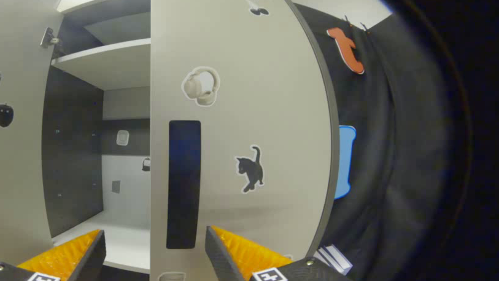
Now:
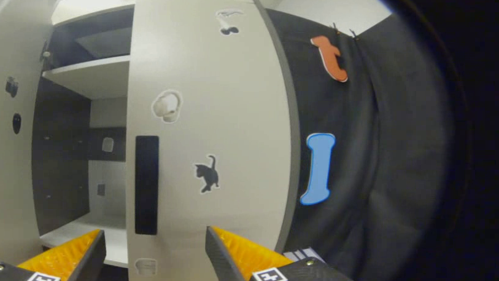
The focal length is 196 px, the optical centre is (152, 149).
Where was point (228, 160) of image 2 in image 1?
[269, 149]
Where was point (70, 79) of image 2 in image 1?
[81, 67]
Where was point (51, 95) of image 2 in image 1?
[61, 85]
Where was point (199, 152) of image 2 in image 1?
[237, 142]
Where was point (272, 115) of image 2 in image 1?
[311, 101]
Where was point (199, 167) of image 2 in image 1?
[241, 161]
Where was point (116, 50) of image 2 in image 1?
[132, 34]
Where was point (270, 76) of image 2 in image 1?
[305, 60]
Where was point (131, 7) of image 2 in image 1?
out of view
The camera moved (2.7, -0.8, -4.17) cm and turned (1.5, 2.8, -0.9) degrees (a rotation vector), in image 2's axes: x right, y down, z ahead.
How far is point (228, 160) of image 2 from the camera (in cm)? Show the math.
Same point in image 1: (269, 149)
Lens distortion: too large to triangulate
Depth ≈ 25.4 cm
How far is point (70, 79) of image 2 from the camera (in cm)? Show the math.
Same point in image 1: (81, 67)
Lens distortion: too large to triangulate
Depth ≈ 42.6 cm
